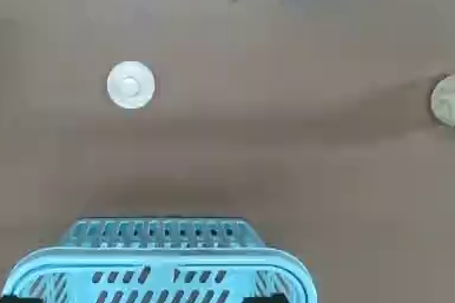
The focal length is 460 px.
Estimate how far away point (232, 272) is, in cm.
64.7
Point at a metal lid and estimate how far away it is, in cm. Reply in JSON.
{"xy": [130, 85], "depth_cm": 56.6}
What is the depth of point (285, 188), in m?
0.617
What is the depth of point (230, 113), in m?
0.588
